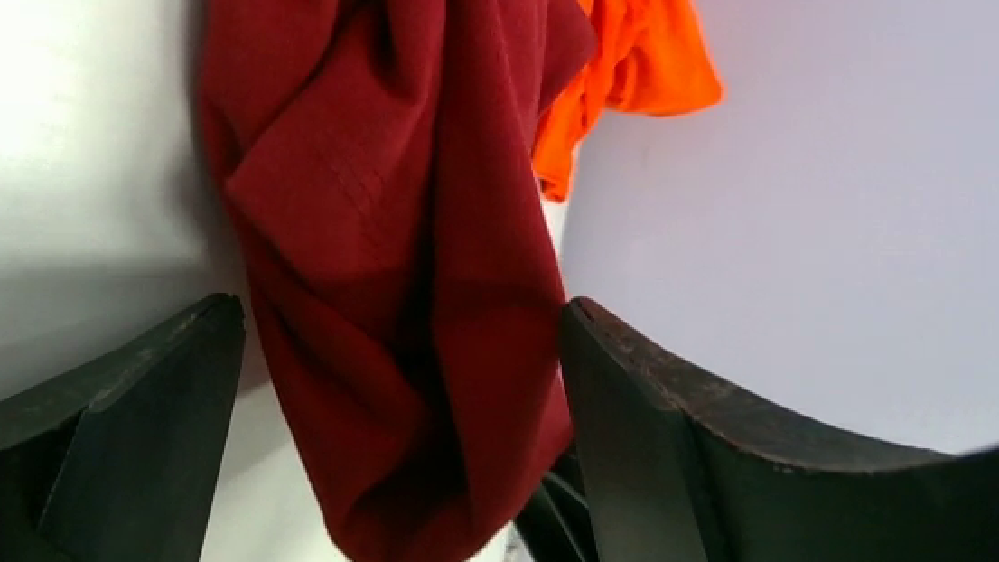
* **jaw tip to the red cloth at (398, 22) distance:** 5.9 cm
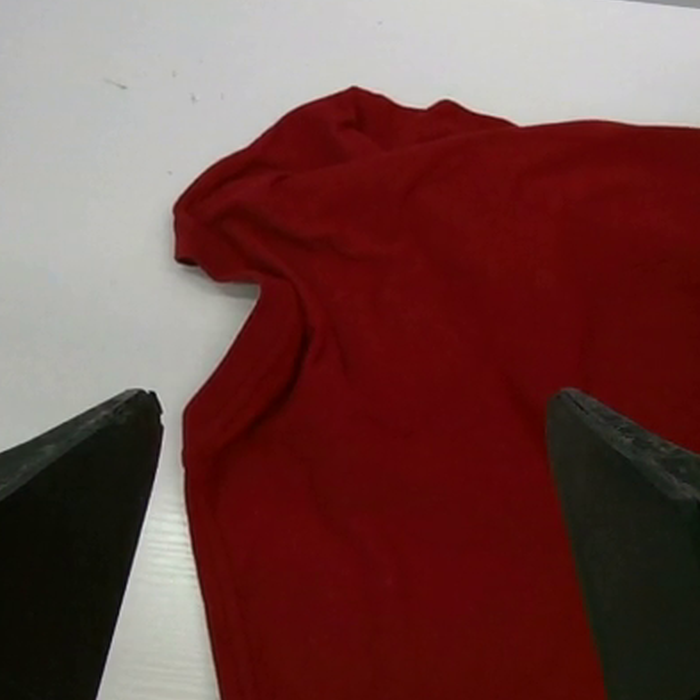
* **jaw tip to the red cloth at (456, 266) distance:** 26.0 cm
